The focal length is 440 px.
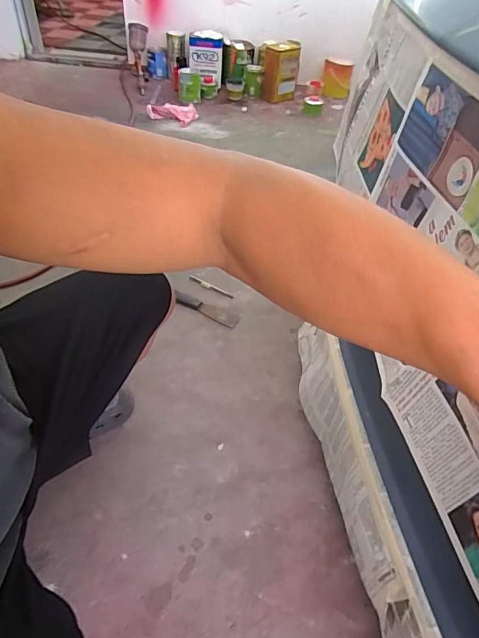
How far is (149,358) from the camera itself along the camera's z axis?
0.985m

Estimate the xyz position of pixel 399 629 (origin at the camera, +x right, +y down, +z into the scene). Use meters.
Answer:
(0.199, 0.387, 0.551)

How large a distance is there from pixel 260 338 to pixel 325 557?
49.3 cm

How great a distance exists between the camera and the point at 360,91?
0.749 meters

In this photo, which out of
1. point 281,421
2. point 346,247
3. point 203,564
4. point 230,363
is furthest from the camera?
point 230,363

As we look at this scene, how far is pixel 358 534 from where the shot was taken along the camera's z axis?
2.162ft

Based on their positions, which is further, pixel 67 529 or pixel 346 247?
pixel 67 529

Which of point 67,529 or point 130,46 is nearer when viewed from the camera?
point 67,529

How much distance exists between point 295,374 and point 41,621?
2.231 feet

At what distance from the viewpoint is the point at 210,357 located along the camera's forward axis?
3.324ft

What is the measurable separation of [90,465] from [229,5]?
231.8cm

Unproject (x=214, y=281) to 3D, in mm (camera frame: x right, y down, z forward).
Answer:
(-69, -102, 1191)

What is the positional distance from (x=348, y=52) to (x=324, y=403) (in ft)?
6.983

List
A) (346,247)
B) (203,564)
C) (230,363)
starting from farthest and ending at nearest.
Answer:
(230,363) > (203,564) > (346,247)

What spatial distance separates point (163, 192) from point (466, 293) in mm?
171

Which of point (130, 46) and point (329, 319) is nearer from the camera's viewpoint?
point (329, 319)

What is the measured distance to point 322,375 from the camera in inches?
31.50

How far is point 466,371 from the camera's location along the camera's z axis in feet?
0.738

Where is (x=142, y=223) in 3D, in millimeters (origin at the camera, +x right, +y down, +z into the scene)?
(-55, -54, 250)

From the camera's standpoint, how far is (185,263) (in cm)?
27.6

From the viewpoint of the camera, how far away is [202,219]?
0.856ft

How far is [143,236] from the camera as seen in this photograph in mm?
253

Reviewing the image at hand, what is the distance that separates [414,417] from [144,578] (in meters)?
0.499
